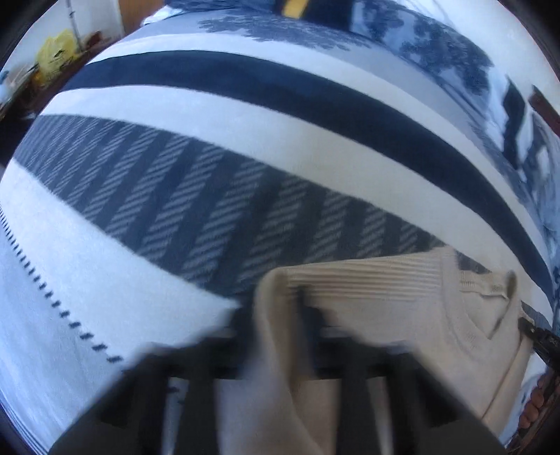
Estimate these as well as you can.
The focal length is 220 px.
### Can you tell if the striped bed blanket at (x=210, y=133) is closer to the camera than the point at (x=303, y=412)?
no

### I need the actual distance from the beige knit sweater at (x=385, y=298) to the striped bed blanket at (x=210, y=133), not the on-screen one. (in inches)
6.7 inches

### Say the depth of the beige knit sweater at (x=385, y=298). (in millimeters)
The depth is 125 millimeters.

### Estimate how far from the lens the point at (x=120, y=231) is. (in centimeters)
Looks like 11.1 centimeters.

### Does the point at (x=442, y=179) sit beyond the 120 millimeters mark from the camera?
yes

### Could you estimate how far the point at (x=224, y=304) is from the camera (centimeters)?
The depth is 10.7 centimeters.

